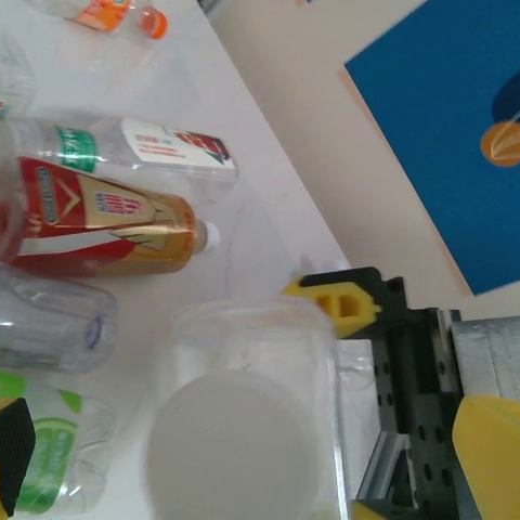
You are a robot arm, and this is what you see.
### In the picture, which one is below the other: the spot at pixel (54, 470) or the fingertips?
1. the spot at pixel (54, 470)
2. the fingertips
1

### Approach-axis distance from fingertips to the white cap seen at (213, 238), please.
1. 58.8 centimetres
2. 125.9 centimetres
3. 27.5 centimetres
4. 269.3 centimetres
3

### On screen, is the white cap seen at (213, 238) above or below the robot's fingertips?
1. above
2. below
1

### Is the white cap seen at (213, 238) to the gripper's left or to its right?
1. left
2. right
1

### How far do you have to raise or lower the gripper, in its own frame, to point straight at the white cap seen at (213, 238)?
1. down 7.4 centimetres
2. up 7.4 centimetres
1

